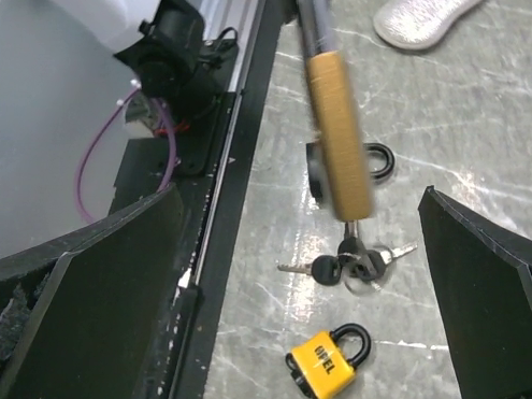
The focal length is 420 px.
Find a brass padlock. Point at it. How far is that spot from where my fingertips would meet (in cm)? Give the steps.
Where the fingertips would meet: at (298, 201), depth ≈ 14.9 cm
Brass padlock: at (321, 371), depth ≈ 33.4 cm
Ahead = object depth − fingertip depth = 33.4 − 14.9 = 18.5 cm
Right of the fingertips ≈ 1.2 cm
Down from the fingertips ≈ 15.9 cm
Straight-line distance = √(ahead² + right² + down²) = √(18.5² + 1.2² + 15.9²) = 24.4 cm
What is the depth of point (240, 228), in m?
0.442
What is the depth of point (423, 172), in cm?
42.8
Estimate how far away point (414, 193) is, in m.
0.420
